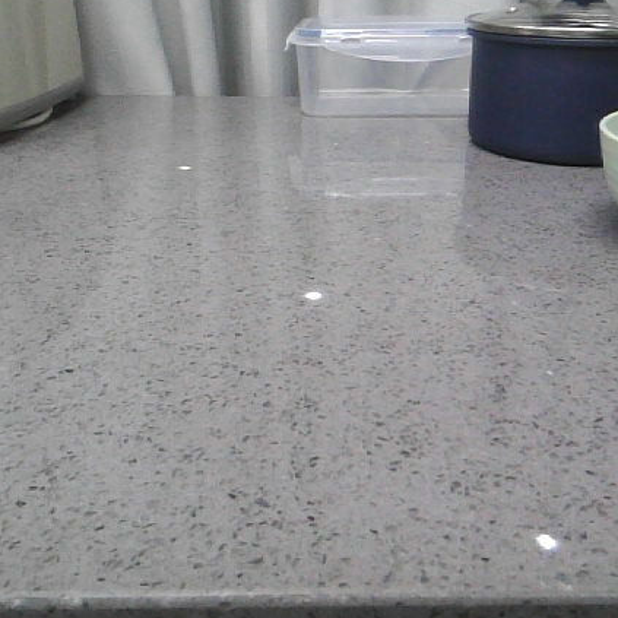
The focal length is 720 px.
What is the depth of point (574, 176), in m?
0.490
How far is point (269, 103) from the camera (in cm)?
77.3
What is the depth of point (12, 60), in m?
0.547
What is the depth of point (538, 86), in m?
0.485
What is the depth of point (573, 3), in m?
0.520
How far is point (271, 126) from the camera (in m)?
0.784
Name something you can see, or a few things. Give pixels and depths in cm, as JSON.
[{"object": "white curtain", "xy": [164, 13], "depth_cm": 78.8}, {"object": "clear plastic food container", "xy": [322, 43], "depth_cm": 61.9}]
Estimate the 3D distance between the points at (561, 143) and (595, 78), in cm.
4.7
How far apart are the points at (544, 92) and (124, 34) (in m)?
0.450
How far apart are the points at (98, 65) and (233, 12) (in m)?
0.165
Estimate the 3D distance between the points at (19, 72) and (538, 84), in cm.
39.5
